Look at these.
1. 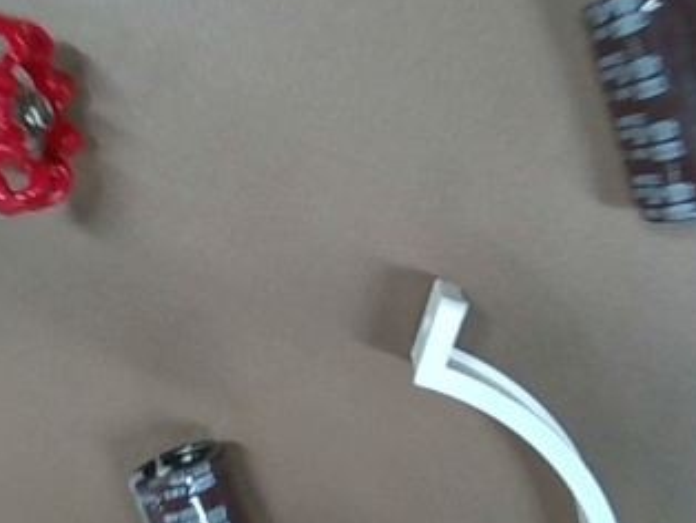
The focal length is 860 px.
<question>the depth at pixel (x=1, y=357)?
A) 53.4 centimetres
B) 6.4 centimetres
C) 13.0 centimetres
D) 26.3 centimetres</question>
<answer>D) 26.3 centimetres</answer>
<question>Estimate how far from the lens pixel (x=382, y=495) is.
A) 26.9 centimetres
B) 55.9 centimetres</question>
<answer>A) 26.9 centimetres</answer>
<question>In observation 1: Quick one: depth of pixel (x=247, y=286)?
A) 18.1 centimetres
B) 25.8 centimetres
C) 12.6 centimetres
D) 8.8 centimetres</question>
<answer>B) 25.8 centimetres</answer>
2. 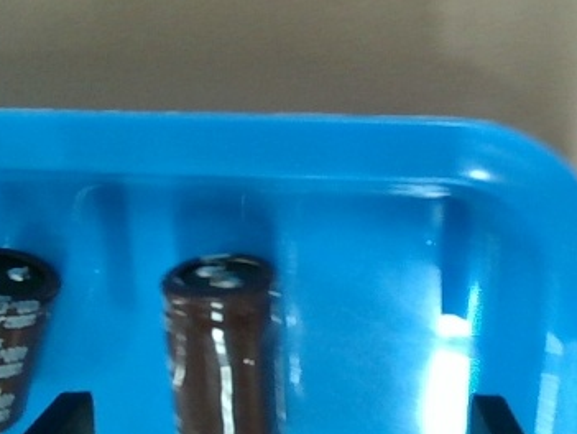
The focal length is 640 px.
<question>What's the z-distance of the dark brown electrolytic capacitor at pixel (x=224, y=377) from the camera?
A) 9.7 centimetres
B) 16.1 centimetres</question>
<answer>B) 16.1 centimetres</answer>
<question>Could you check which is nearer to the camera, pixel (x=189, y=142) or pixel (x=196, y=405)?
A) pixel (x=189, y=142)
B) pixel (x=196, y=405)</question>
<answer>A) pixel (x=189, y=142)</answer>
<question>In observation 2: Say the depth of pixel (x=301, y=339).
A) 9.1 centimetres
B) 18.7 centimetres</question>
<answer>B) 18.7 centimetres</answer>
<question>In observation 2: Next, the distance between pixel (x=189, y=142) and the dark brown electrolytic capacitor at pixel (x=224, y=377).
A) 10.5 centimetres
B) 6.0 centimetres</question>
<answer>B) 6.0 centimetres</answer>
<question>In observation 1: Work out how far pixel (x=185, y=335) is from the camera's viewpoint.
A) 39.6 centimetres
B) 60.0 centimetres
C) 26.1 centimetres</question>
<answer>C) 26.1 centimetres</answer>
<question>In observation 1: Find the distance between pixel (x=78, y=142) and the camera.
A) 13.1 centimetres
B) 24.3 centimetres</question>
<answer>B) 24.3 centimetres</answer>
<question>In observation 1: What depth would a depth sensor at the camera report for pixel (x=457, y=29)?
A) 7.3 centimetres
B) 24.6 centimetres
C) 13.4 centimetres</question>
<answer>B) 24.6 centimetres</answer>
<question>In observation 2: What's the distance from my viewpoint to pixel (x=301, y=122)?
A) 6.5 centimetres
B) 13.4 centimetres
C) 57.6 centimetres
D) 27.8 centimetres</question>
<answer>B) 13.4 centimetres</answer>
